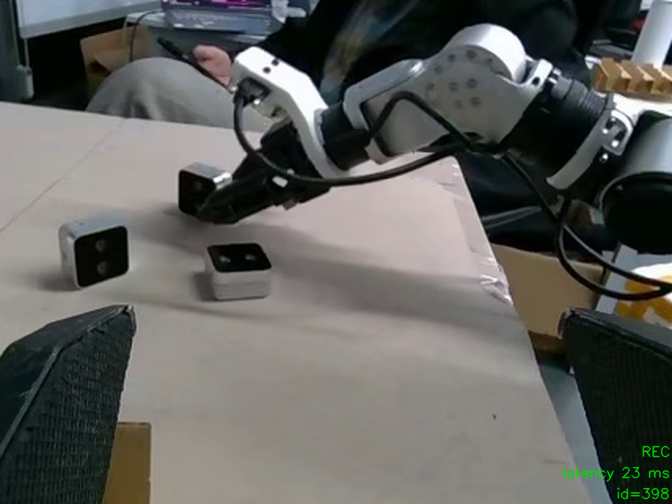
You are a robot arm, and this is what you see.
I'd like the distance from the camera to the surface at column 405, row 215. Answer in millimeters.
563
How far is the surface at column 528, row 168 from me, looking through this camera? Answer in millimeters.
417
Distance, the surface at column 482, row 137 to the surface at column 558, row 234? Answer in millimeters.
95
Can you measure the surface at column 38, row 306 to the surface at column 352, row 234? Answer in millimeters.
250
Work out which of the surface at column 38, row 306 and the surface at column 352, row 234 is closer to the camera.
surface at column 38, row 306
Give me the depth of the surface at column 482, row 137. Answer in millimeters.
403
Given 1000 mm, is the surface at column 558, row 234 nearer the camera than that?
Yes.
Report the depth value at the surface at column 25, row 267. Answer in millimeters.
407
